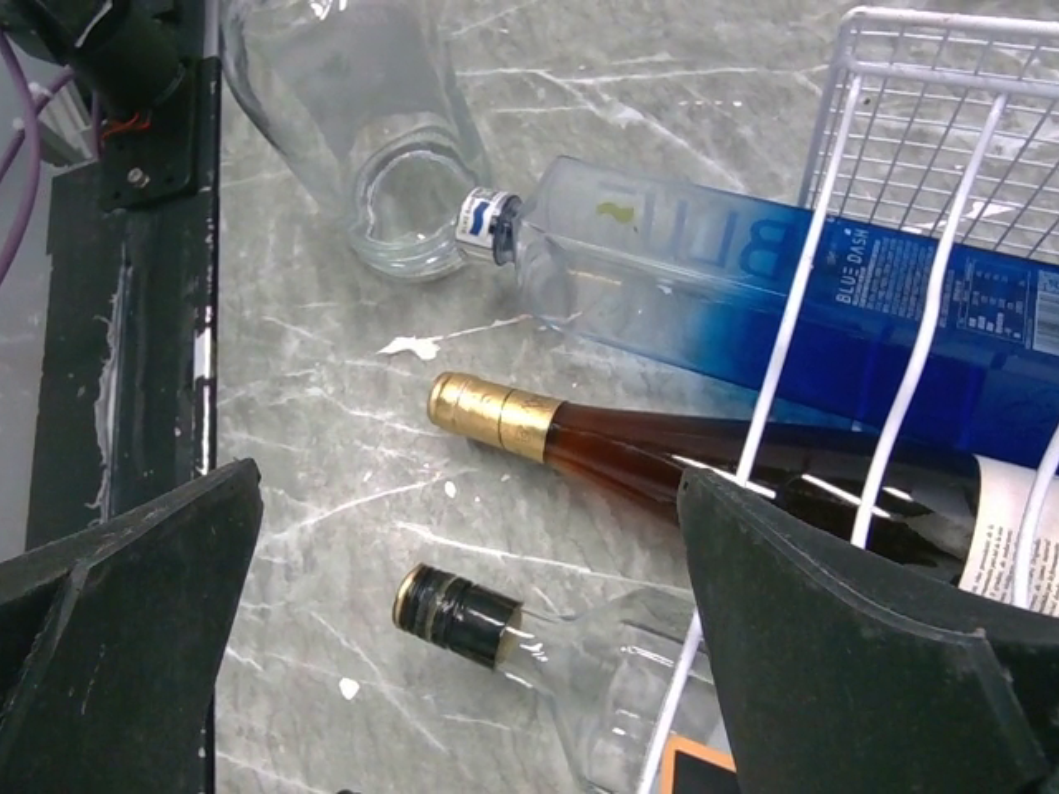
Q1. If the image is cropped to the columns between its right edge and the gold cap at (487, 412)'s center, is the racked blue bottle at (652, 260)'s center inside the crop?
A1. Yes.

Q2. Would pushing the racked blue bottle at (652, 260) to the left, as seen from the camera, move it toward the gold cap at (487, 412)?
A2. Yes.

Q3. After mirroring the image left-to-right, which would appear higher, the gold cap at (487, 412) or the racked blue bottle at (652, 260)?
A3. The racked blue bottle.

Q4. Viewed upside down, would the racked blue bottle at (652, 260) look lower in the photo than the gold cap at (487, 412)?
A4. Yes.

